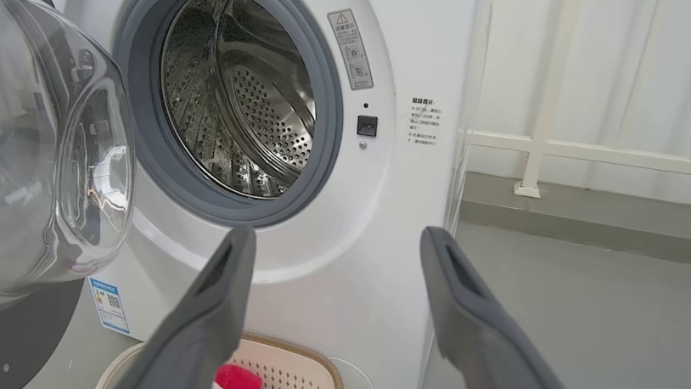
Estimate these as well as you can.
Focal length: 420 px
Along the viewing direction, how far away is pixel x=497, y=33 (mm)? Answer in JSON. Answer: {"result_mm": 1272}
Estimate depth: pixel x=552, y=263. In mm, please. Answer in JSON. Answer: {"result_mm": 1120}
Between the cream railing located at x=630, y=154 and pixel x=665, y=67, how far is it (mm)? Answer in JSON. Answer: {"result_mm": 248}
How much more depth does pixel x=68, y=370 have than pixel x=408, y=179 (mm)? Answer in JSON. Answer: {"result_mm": 254}
